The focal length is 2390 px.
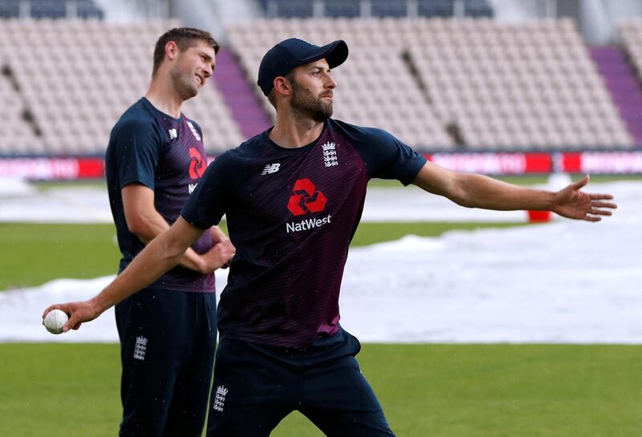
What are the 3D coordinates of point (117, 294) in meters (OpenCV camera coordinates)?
(-0.86, 0.32, 10.16)

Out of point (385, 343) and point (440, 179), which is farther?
point (385, 343)

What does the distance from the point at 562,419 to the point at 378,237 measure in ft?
84.1

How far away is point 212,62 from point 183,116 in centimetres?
48

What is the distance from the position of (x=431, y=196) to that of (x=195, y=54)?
2018 inches

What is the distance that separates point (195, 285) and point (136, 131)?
0.85 meters

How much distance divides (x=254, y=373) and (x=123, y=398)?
7.72 feet

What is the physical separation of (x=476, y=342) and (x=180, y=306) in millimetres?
10123

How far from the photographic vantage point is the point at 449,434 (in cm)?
1537

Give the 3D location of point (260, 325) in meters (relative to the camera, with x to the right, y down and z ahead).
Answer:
(-0.25, 0.44, 9.84)

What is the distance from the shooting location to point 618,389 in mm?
18031

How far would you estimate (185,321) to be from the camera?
39.1ft

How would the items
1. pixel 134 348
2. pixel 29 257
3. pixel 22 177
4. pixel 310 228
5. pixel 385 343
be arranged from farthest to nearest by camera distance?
pixel 22 177, pixel 29 257, pixel 385 343, pixel 134 348, pixel 310 228

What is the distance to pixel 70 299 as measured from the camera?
27.3 metres

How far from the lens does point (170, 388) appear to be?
11766 mm

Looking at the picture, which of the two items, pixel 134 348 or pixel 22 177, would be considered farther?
pixel 22 177

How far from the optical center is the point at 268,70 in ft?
32.9

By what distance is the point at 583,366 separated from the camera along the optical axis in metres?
19.7

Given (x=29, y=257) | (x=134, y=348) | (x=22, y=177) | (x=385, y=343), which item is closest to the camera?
(x=134, y=348)

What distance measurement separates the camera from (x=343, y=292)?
92.1 feet

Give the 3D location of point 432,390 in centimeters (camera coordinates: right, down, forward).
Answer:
(85, 131, 1830)

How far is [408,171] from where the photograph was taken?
10.2 m

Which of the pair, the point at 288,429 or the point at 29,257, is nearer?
the point at 288,429
